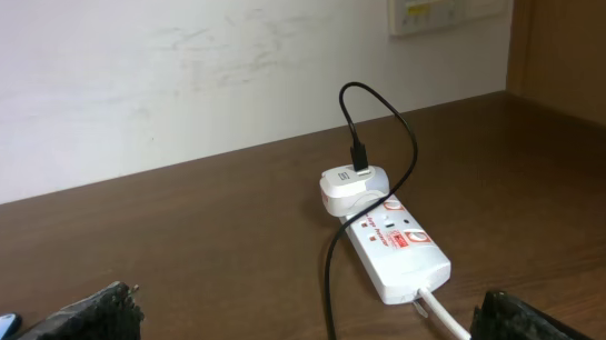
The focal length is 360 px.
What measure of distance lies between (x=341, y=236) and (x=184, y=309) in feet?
0.558

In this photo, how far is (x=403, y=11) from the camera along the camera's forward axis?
0.573 m

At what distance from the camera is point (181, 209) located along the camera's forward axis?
48.1cm

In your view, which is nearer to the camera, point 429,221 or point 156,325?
point 156,325

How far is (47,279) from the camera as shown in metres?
0.395

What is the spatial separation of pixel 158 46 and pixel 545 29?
0.606m

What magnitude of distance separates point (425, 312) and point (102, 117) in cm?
52.3

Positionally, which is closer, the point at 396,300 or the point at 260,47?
the point at 396,300

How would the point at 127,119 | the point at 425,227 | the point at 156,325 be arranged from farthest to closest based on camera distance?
the point at 127,119, the point at 425,227, the point at 156,325

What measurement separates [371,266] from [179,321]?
176 millimetres

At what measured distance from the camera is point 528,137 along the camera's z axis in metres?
0.518

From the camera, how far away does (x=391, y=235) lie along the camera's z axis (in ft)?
1.107

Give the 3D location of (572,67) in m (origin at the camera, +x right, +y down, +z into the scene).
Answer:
(0.414, -0.158, 0.542)

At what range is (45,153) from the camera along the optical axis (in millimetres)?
560

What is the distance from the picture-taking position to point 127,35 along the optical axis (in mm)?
512

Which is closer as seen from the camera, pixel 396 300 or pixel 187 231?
pixel 396 300

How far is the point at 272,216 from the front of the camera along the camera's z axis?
1.433 feet

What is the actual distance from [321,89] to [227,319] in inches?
16.13

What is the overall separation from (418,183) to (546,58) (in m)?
0.352

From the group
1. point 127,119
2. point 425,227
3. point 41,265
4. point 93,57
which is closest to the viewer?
point 425,227

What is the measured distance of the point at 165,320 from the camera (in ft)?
1.052

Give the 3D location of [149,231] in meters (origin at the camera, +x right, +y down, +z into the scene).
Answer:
(-0.189, 0.076, 0.448)

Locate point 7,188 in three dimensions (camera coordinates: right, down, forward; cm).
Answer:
(-46.6, 2.9, 57.2)
